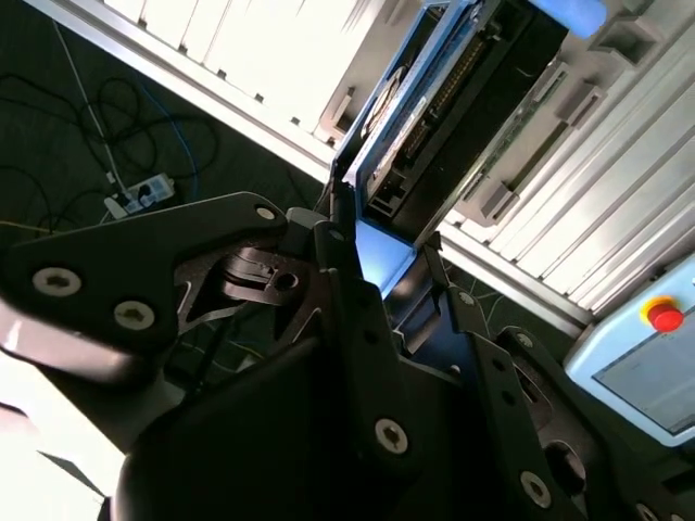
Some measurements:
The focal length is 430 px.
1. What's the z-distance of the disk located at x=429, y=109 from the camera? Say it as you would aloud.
One hundred twenty-two millimetres.
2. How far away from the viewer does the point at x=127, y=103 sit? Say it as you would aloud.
One thousand two hundred thirty millimetres.
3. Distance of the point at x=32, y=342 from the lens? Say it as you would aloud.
Sixty-two millimetres.
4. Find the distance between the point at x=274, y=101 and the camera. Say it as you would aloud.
Four hundred ten millimetres.
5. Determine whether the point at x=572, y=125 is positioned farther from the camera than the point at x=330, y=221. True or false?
True.
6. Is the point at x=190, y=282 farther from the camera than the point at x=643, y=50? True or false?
False.
